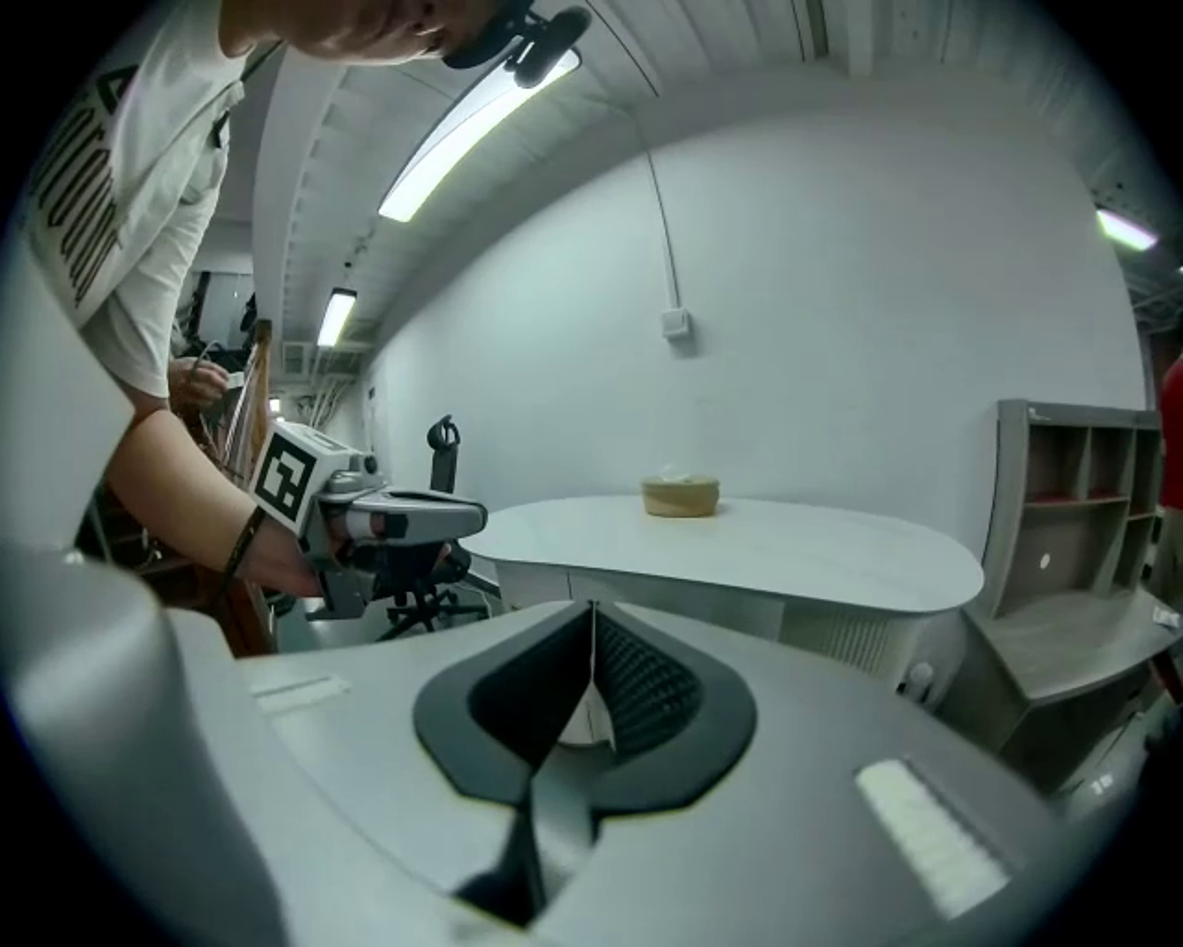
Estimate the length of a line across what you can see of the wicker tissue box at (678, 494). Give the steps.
True span ≈ 21.1 cm
Opposite edges: (642, 494), (719, 494)
Span in the image = 719 - 642 = 77 px
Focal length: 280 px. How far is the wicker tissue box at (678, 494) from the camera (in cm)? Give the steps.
Distance = focal length · true span / span in the image = 280 · 21.1 / 77 = 76.7 cm
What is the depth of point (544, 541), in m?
0.63
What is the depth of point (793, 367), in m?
0.70
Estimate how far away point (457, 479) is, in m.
1.76
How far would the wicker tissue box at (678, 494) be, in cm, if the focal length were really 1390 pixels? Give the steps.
Distance = focal length · true span / span in the image = 1390 · 21.1 / 77 = 380.9 cm
